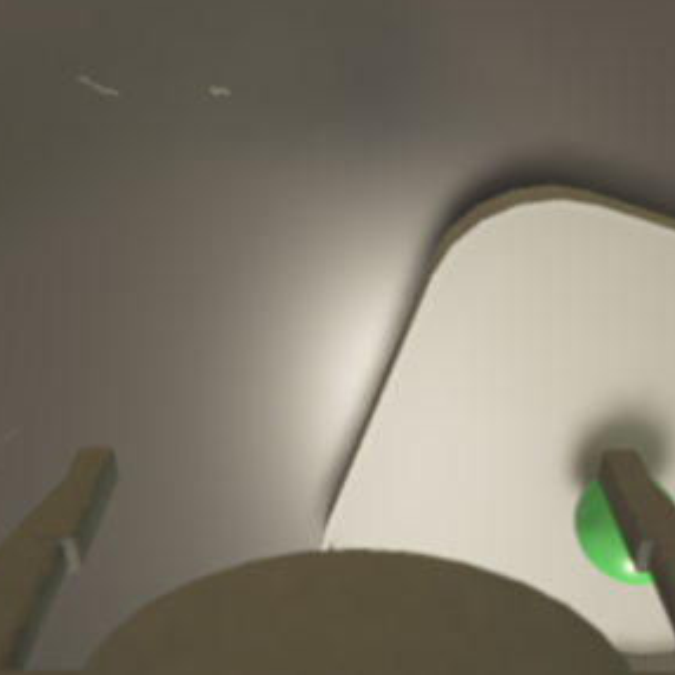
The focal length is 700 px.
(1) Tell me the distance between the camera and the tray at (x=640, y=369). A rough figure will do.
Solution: 26 cm
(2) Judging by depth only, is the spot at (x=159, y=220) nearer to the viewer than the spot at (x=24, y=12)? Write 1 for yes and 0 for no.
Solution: 0
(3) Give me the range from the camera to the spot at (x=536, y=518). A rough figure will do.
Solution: 30 cm
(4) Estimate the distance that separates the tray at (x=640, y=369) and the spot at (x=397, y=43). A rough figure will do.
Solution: 15 cm
